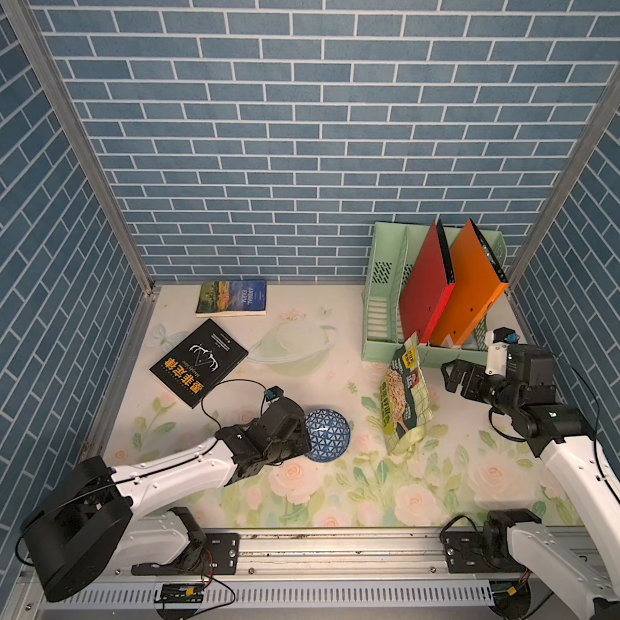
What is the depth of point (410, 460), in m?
0.872
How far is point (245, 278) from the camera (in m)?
1.261
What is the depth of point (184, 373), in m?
0.981
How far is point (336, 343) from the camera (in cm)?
108.2
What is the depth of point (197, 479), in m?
0.525
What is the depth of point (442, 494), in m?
0.828
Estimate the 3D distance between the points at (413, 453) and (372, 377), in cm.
21.9
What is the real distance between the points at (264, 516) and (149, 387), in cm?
44.5
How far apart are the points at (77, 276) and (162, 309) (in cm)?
29.7
